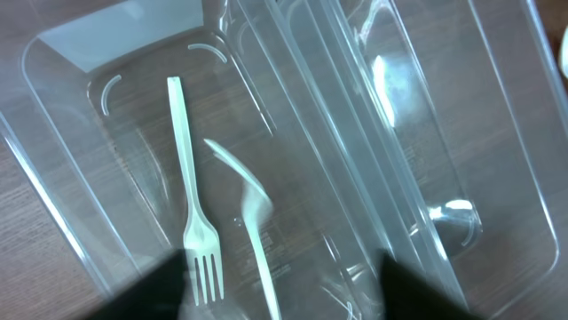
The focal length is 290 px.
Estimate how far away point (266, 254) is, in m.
0.24
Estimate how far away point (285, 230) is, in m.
0.25
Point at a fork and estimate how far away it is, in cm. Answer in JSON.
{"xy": [201, 245], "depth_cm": 23.1}
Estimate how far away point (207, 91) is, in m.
0.23
